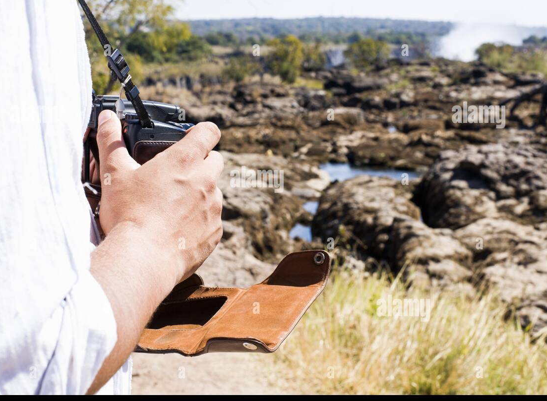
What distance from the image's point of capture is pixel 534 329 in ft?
15.2

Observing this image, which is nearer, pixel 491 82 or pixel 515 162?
pixel 515 162

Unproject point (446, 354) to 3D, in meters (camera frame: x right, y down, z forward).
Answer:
(1.12, 1.00, 3.68)

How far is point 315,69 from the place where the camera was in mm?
45788

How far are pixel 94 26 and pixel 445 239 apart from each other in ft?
18.6

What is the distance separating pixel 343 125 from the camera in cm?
2339

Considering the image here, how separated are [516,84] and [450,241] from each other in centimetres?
3091

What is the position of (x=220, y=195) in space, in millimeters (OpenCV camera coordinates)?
(-76, -8, 801)

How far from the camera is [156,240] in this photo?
2.25 feet

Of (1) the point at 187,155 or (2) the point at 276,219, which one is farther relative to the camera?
(2) the point at 276,219

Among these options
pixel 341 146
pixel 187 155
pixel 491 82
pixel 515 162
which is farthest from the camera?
pixel 491 82

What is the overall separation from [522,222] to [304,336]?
13.3 ft

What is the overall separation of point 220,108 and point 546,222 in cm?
1880

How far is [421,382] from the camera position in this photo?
3.59m

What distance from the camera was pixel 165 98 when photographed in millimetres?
24747

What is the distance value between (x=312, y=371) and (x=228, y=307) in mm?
3082

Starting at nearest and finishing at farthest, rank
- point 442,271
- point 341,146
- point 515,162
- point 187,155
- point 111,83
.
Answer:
1. point 187,155
2. point 442,271
3. point 111,83
4. point 515,162
5. point 341,146

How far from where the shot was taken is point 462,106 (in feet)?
87.0

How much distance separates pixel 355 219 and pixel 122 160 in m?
7.43

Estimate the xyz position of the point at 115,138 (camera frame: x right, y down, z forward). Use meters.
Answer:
(-0.22, -0.09, 0.79)

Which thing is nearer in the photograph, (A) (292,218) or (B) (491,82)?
(A) (292,218)

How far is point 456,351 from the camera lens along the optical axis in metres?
3.71
